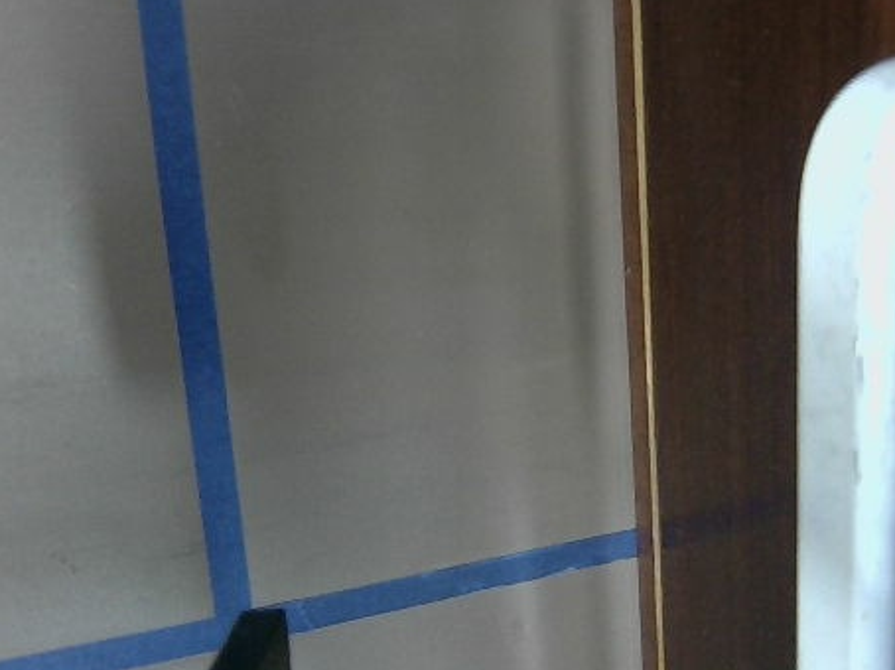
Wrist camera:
- the whitish handle L/R of the jaws: right
- Image up/down needed from the tool axis for the whitish handle: up
